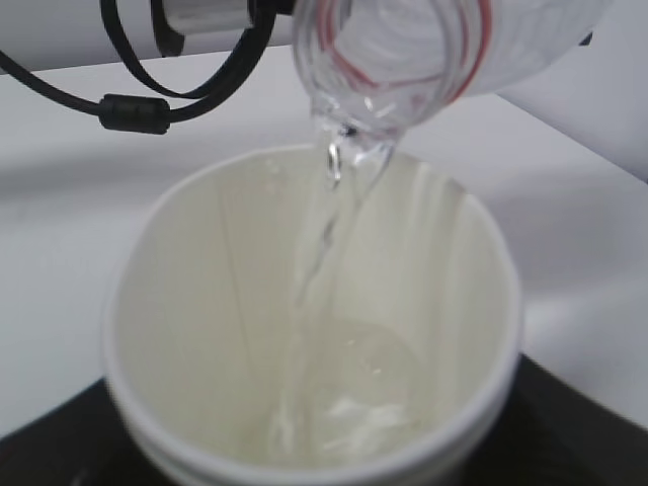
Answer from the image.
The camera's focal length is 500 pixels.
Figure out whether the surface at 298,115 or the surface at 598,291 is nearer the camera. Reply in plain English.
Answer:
It's the surface at 598,291.
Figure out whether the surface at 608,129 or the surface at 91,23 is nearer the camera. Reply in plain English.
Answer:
It's the surface at 608,129.
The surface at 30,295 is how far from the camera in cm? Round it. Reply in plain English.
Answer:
Estimated at 28 cm.
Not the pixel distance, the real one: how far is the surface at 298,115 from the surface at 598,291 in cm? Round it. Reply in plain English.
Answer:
Best guess: 31 cm.
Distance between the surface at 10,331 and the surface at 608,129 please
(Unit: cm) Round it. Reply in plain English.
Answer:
Roughly 43 cm in a straight line.
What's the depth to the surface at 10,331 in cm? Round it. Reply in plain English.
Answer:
26 cm or so.
